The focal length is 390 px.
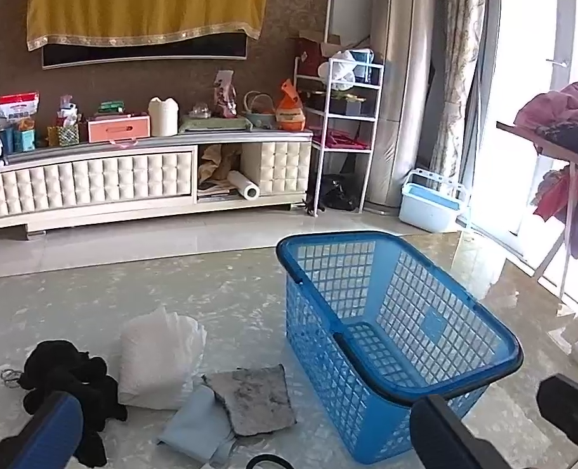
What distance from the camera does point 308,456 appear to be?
1.074ft

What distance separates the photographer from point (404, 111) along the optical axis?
1972 mm

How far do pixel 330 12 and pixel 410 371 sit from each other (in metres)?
2.08

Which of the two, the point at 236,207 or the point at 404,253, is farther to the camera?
the point at 236,207

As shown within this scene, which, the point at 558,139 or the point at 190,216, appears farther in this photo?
the point at 190,216

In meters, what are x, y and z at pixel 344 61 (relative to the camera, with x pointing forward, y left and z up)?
(1.730, -0.280, 0.832)

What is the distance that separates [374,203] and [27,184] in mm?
1780

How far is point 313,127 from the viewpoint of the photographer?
75.50 inches

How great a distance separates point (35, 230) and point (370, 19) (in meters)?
2.13

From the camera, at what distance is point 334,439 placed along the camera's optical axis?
1.146 feet

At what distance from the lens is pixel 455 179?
6.974ft

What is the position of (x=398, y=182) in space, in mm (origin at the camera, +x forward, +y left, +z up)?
(2128, -617, 302)

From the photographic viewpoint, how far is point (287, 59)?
199.2 cm

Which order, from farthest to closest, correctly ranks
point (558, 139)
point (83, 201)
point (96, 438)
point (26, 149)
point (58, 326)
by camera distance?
point (83, 201) > point (26, 149) > point (558, 139) > point (58, 326) > point (96, 438)

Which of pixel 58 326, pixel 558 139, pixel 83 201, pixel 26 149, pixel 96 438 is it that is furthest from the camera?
pixel 83 201

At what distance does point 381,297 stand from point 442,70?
1.99 m

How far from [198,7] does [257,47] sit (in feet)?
1.28

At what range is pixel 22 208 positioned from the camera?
55.58 inches

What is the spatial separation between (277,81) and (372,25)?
0.64 m

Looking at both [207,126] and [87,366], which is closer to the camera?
[87,366]

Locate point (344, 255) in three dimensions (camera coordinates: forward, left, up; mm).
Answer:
(485, -70, -26)

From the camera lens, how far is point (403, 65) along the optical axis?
6.160 feet

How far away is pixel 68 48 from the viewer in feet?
4.79
